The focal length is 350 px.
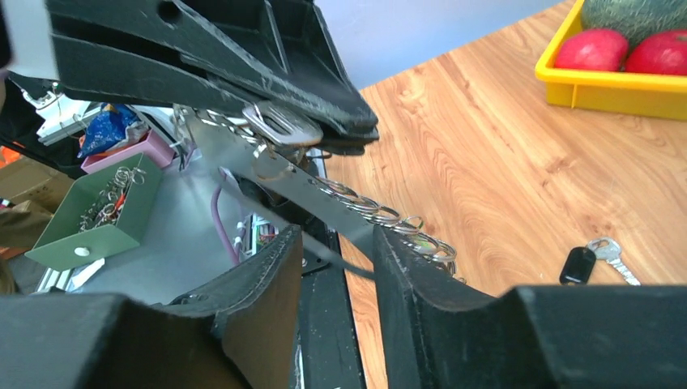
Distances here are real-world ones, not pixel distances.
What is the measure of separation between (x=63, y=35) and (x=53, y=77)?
0.034m

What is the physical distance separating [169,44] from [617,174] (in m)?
0.445

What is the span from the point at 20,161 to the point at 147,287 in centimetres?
254.9

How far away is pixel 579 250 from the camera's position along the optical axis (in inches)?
13.39

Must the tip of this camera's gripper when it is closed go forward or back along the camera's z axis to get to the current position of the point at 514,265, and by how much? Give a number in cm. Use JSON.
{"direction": "forward", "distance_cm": 21.0}

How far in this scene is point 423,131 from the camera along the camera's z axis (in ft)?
1.736

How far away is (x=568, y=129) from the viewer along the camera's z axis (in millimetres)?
435

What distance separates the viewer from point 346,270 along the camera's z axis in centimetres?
42.9

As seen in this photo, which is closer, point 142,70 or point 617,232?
point 142,70

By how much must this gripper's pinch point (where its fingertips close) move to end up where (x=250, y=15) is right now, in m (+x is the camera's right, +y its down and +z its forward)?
(-0.033, -0.095, 0.001)

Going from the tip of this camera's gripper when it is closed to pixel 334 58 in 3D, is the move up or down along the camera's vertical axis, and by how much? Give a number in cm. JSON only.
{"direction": "up", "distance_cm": 7.3}

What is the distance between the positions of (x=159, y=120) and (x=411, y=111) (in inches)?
19.33

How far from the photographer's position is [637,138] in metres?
0.393

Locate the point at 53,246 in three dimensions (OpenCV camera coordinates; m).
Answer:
(-0.490, 0.093, 0.588)

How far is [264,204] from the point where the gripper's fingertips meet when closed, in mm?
283

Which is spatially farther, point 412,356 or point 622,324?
point 412,356

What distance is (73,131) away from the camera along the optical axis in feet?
3.615

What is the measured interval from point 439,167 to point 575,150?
6.30 inches

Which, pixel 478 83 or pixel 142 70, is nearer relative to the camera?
pixel 142 70

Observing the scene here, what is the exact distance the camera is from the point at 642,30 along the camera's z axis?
404 mm

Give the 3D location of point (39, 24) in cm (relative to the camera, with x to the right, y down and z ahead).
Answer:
(-11.6, -6.5, 13.3)

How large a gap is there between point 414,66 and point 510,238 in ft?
1.417

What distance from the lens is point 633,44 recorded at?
41.6 cm

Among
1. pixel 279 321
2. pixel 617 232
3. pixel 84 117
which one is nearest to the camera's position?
pixel 279 321

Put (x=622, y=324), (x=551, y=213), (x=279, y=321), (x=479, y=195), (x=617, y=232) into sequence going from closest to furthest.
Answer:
(x=622, y=324)
(x=279, y=321)
(x=617, y=232)
(x=551, y=213)
(x=479, y=195)

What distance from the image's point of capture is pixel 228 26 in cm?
14.9

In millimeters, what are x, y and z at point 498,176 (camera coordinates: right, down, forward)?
(197, -20, 431)
